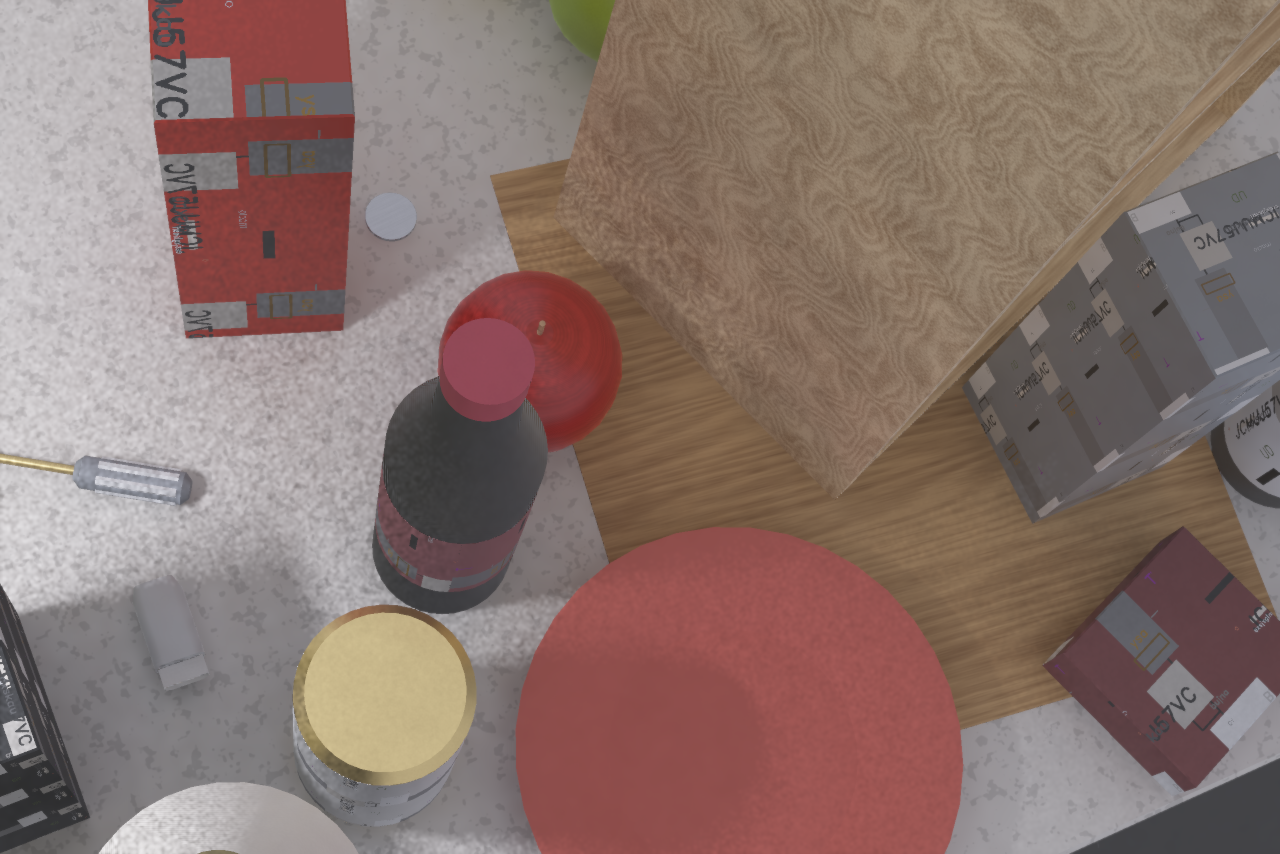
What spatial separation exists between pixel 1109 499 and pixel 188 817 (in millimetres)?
499

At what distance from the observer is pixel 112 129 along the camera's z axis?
90.4 centimetres

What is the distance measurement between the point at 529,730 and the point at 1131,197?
15.39 inches

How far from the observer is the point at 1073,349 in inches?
32.20

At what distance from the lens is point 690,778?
846 mm

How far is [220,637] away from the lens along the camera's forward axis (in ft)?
2.753

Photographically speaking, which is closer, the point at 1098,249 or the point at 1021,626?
the point at 1098,249

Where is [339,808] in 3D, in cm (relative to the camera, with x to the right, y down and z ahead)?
(-11.8, 15.0, 79.0)

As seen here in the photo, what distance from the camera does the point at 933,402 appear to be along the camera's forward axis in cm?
91.2

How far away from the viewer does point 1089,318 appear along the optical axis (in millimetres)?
797

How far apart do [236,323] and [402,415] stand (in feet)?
0.567

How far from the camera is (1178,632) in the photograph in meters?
0.877

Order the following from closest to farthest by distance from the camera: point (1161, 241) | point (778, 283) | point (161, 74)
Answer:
point (161, 74)
point (1161, 241)
point (778, 283)

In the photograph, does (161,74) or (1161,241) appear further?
(1161,241)

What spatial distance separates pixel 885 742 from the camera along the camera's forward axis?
86.0 centimetres

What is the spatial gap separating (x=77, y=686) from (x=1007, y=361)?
417mm

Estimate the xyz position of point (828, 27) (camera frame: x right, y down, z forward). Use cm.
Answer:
(6.1, -12.9, 64.8)
